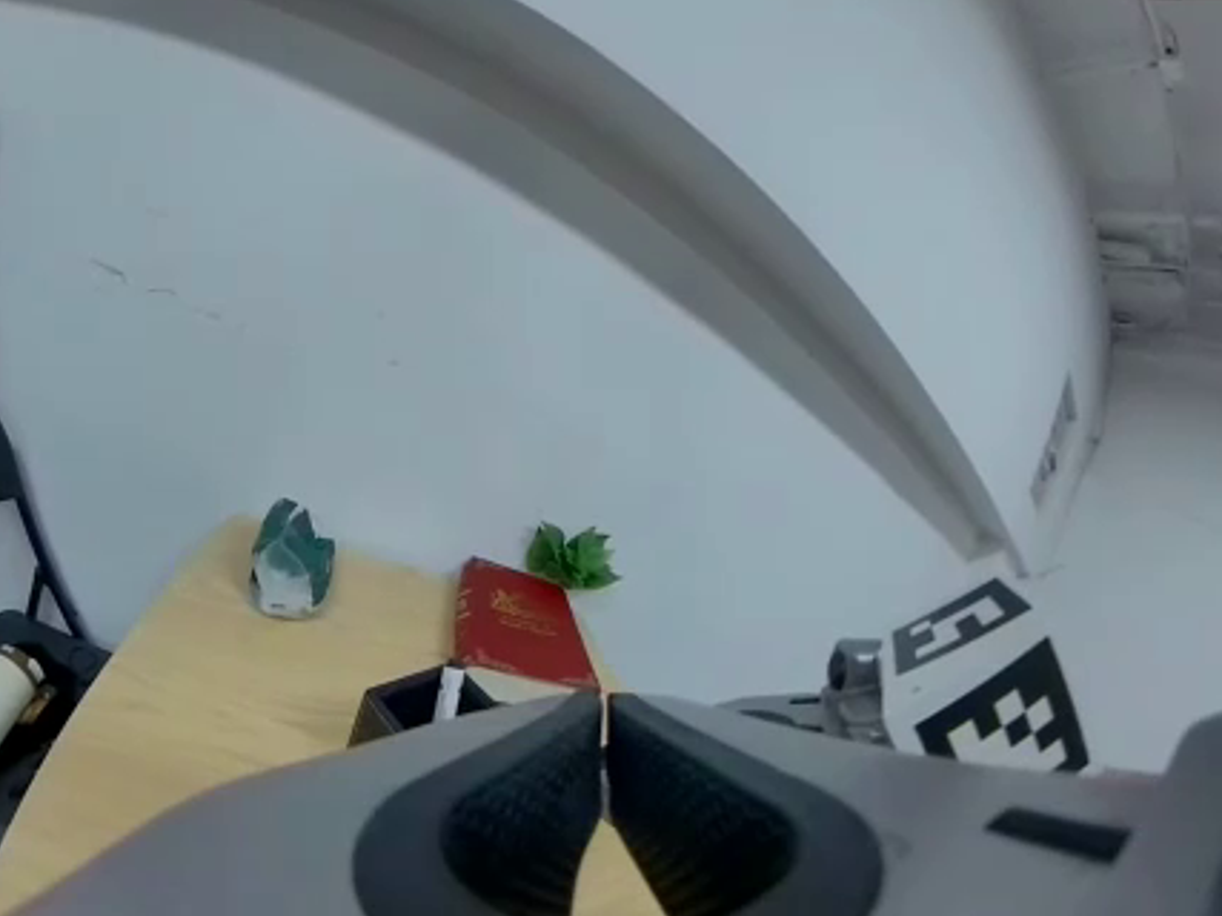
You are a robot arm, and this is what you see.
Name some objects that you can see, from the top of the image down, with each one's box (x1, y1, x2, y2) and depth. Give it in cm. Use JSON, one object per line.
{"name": "red book", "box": [452, 558, 598, 690], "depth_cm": 58.3}
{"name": "black box", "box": [349, 670, 495, 747], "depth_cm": 28.6}

